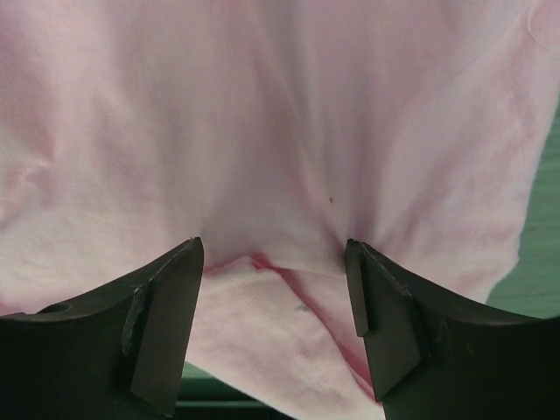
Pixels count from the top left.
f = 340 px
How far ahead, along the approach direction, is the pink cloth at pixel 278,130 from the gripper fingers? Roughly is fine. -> 1 inch.
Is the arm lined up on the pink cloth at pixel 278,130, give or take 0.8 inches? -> Nope.
